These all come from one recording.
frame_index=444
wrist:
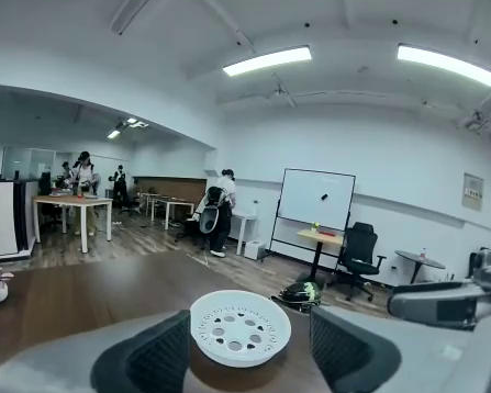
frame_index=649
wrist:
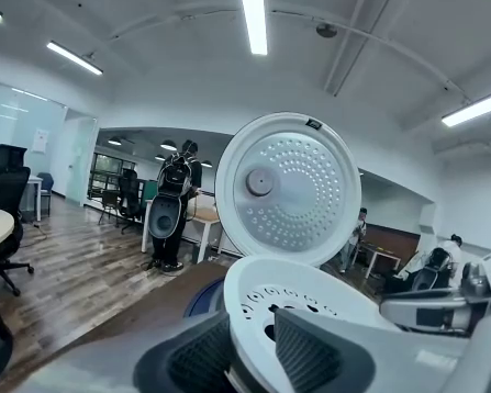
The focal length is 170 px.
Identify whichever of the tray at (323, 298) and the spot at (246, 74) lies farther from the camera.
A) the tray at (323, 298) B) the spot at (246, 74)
B
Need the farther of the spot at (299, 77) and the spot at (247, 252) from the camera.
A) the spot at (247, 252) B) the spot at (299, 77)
B
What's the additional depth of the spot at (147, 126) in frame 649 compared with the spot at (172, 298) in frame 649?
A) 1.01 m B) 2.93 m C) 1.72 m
B
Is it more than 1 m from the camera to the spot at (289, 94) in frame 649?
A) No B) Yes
B
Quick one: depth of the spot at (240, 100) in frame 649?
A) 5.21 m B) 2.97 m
B
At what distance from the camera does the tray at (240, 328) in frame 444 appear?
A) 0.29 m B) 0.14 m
A
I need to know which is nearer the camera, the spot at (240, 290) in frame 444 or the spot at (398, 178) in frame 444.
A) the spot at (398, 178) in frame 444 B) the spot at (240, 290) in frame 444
B
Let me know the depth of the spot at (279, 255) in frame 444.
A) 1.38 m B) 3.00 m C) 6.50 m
B
